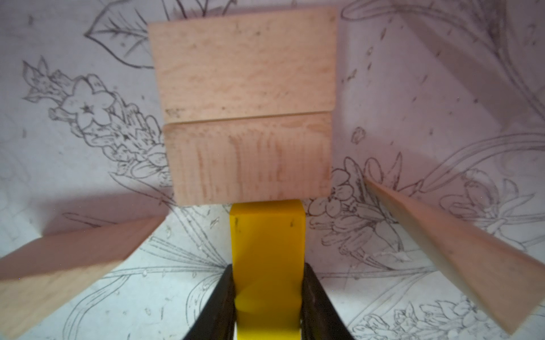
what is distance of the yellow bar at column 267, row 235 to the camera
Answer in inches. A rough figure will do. Approximately 3 in.
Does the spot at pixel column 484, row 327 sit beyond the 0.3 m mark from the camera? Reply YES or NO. NO
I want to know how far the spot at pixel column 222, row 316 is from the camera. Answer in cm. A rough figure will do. I'd say 7 cm.
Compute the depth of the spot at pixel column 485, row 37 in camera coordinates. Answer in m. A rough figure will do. The depth is 0.07 m.
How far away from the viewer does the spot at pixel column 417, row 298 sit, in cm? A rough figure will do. Approximately 10 cm.
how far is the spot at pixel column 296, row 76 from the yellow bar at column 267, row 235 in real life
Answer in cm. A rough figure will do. 6 cm or so.
